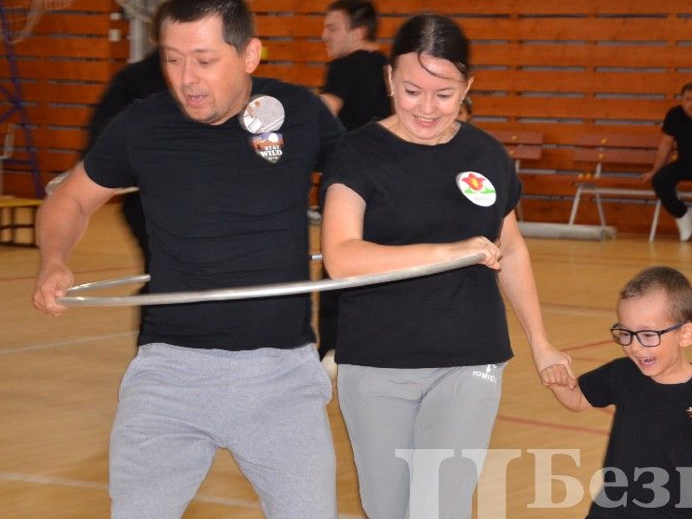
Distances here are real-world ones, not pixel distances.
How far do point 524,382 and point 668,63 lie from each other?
10.8 m

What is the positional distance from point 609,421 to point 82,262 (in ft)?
27.3

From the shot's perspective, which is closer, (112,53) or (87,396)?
(87,396)

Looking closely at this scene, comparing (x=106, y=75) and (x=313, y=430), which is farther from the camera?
(x=106, y=75)

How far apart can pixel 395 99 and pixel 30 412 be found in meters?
4.33

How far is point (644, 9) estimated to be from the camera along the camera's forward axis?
17724 millimetres

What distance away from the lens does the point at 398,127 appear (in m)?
3.52

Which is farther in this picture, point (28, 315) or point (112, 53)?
point (112, 53)

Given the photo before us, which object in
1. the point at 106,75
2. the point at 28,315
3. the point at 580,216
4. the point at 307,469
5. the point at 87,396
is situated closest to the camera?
the point at 307,469

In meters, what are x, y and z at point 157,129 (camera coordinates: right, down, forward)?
(-0.46, -0.32, 3.38)

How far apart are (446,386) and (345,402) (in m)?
0.28

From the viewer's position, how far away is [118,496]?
313cm

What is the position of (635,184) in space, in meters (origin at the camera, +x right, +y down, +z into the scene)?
(3.87, -1.01, 18.07)

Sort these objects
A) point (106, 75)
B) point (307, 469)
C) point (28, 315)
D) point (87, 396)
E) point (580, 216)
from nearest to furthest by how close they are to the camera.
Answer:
point (307, 469)
point (87, 396)
point (28, 315)
point (580, 216)
point (106, 75)

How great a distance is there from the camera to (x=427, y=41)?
3.36m

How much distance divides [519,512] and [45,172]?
1841 cm

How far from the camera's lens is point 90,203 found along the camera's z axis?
140 inches

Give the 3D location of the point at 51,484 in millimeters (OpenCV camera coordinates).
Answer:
(-1229, 943, 5771)

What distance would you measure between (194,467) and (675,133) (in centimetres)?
1450

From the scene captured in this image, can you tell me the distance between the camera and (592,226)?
17.6 metres

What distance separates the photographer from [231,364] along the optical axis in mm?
3282

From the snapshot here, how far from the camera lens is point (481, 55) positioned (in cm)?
1917

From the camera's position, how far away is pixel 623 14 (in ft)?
58.8
